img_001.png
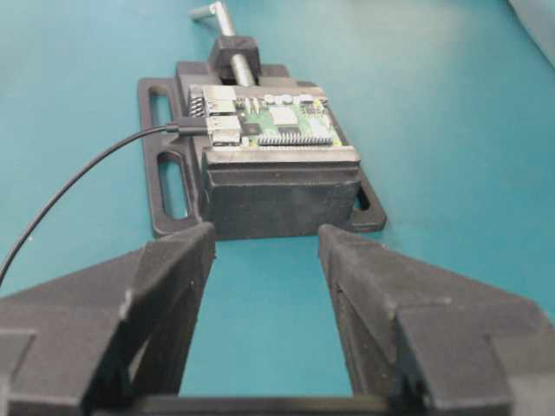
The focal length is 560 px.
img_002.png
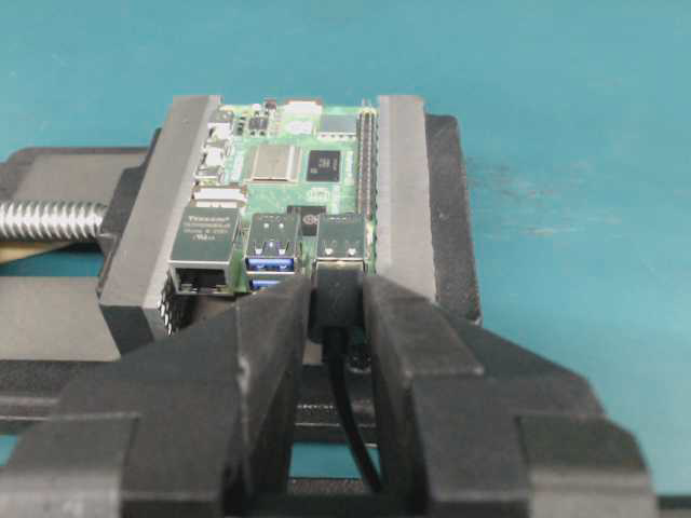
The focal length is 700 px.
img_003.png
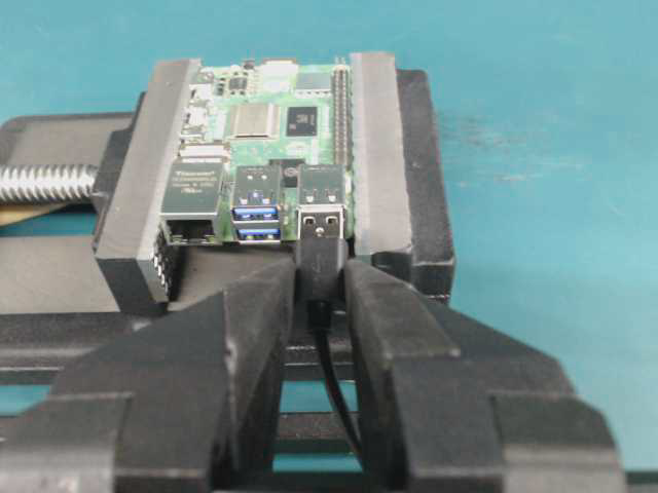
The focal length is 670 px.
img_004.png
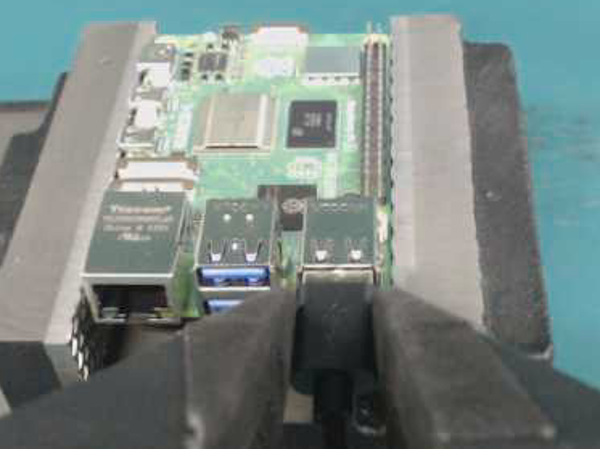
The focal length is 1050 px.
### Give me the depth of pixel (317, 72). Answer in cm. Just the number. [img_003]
24.3

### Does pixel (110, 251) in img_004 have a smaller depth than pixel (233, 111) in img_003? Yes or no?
yes

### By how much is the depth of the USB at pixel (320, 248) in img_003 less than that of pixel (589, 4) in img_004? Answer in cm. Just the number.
18.4

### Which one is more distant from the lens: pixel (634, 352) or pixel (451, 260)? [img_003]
pixel (634, 352)

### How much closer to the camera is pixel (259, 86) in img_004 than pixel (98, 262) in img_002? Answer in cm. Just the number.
3.6

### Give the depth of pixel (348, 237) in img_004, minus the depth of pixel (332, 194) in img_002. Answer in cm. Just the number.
-3.0

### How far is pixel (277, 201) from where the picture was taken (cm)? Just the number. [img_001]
35.6

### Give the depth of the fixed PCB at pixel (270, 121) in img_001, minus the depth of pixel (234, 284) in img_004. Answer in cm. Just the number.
20.3

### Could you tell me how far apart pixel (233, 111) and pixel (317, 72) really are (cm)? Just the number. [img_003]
3.6

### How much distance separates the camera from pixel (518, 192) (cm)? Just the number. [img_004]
21.5

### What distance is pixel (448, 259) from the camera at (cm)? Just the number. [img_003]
19.1

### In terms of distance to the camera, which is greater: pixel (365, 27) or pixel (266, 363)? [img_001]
pixel (365, 27)

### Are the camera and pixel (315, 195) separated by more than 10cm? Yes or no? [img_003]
yes

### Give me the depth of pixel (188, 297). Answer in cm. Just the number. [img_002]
21.4

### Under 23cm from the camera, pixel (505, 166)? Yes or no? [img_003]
no

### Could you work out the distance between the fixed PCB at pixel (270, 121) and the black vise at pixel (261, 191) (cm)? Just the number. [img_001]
6.1

